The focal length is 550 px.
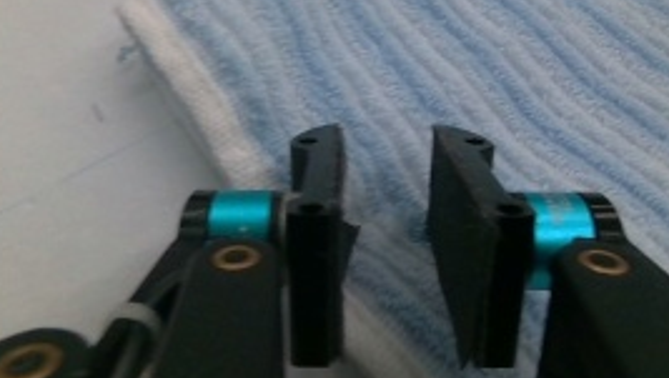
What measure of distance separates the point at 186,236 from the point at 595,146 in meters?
0.085

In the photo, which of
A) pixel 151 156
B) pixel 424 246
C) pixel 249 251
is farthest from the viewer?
pixel 151 156

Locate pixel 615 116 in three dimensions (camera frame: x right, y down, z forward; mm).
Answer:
(63, -16, 120)

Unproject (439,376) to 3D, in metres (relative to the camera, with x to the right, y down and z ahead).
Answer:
(0.016, 0.029, 0.087)

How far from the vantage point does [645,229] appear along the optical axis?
0.103m

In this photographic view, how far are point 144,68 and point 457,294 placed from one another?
0.303ft

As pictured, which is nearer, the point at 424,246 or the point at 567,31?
the point at 424,246

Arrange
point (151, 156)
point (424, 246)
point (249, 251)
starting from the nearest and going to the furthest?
point (249, 251) < point (424, 246) < point (151, 156)

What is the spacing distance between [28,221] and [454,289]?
85mm

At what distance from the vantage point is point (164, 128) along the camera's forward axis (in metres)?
0.123

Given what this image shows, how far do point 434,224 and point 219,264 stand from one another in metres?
0.041

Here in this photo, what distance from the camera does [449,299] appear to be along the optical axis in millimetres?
87

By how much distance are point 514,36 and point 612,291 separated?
0.278 feet

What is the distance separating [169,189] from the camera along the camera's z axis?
0.378 ft

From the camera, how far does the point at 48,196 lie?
11.3 centimetres

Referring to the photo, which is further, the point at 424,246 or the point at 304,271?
the point at 424,246

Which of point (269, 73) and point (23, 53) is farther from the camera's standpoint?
point (23, 53)

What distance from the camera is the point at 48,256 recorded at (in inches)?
4.23

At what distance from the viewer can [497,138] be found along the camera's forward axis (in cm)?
11.1

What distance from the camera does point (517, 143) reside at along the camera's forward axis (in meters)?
0.112

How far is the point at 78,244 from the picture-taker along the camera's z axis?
10.9 cm

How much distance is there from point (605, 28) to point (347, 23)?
0.228 feet

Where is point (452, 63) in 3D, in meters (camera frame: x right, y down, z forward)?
(0.027, -0.029, 0.123)
